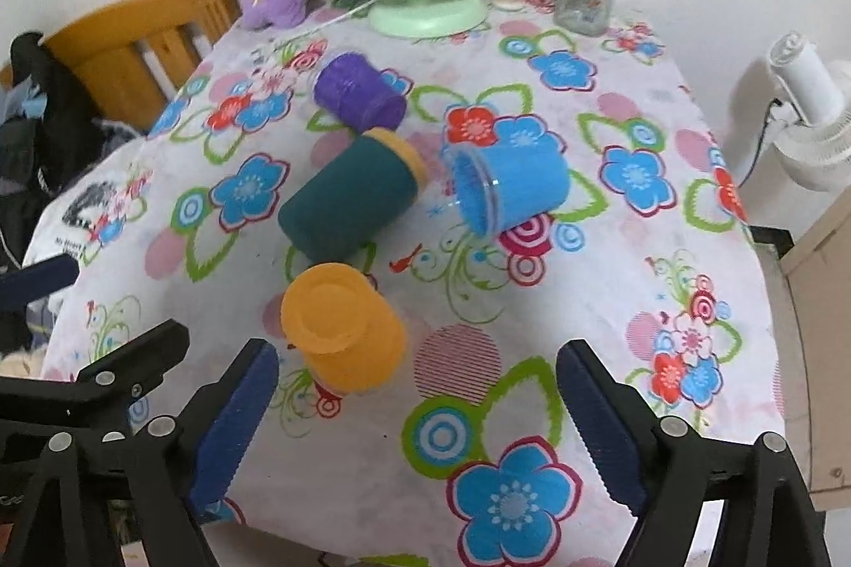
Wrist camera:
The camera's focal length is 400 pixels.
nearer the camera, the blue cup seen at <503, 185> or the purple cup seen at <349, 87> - The blue cup
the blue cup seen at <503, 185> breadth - 5.8cm
